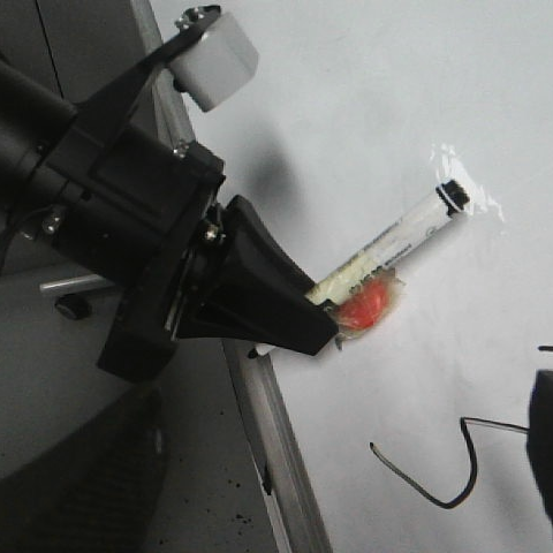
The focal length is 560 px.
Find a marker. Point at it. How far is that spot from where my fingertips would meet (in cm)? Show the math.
Where the fingertips would meet: at (353, 417), depth: about 11.7 cm
Marker: at (446, 201), depth: about 24.6 cm
Ahead = object depth - fingertip depth = 24.6 - 11.7 = 12.9 cm
Right of the fingertips: about 4.1 cm
Down from the fingertips: about -6.0 cm
Straight-line distance = sqrt(ahead^2 + right^2 + down^2) = sqrt(12.9^2 + 4.1^2 + (-6.0)^2) = 14.8 cm
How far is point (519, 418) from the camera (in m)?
0.230
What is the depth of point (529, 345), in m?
0.234
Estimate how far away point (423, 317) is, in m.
0.266
